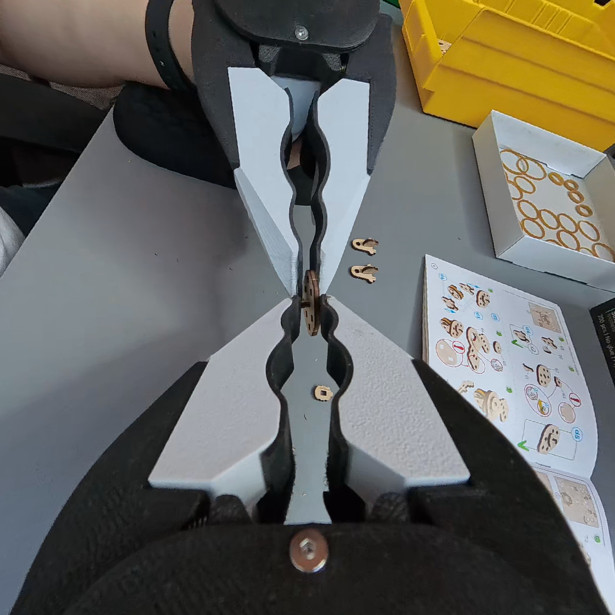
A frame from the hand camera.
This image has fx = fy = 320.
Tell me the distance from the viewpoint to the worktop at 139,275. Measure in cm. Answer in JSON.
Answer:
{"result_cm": 20.9}
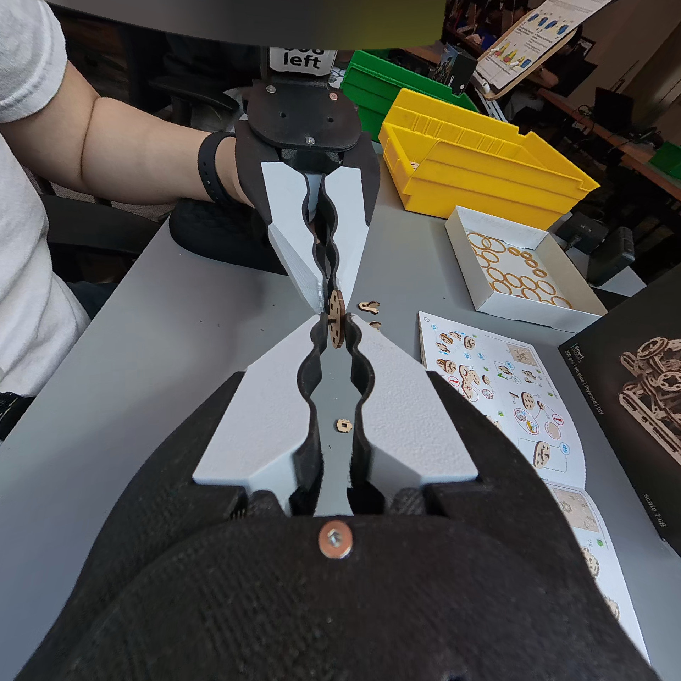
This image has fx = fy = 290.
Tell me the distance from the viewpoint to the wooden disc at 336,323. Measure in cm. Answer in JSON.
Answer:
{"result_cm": 15.2}
